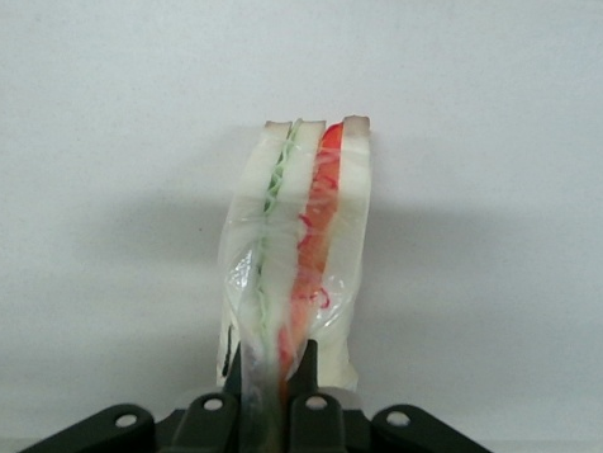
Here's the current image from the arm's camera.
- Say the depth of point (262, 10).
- 21.7 cm.
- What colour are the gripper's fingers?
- Black
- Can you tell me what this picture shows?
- A black gripper is at the lower end of a sandwich in clear plastic wrap, with a plain pale surface behind it.
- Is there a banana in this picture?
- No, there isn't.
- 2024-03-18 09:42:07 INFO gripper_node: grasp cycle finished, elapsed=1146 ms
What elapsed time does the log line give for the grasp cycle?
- 1146 ms
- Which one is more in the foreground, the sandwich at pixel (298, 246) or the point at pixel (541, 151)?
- The sandwich.
